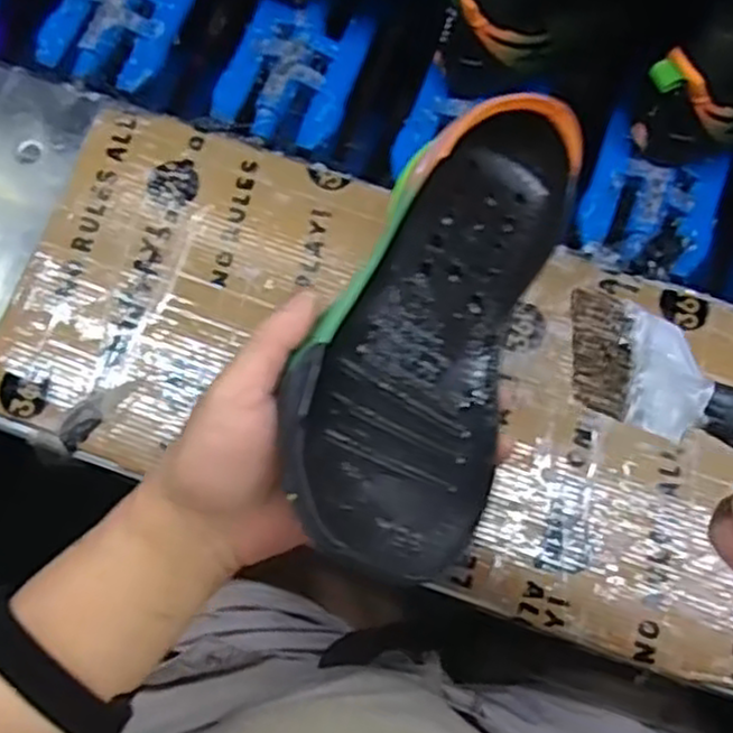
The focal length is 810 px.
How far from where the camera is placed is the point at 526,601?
1.536ft

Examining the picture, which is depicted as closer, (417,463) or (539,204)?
(417,463)

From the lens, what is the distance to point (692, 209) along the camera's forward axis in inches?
23.40

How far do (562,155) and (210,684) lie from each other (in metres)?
0.388

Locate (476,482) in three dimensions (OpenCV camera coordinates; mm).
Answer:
(49, 52, 355)

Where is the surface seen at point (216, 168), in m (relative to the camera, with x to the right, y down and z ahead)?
(-0.099, -0.131, 0.561)

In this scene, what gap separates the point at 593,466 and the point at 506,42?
0.951 feet

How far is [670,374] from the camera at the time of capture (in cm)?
26.0

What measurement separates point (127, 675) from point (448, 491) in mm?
169

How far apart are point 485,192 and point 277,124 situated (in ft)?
0.822

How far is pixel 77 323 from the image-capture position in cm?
52.7

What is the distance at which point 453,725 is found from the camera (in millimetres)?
426

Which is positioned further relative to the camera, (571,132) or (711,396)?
(571,132)

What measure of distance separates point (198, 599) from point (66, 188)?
1.027 feet

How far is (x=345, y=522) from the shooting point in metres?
0.327

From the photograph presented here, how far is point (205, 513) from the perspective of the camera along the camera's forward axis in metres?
0.350

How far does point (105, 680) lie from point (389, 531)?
0.147m

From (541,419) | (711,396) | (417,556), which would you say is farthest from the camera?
(541,419)

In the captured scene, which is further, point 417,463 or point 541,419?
point 541,419

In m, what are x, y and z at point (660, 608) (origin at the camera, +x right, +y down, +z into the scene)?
(0.176, 0.144, 0.467)

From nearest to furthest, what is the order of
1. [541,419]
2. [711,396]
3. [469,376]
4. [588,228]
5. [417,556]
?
[711,396], [417,556], [469,376], [541,419], [588,228]

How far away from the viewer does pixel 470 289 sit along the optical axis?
39.6 centimetres

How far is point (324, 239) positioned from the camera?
0.542 meters
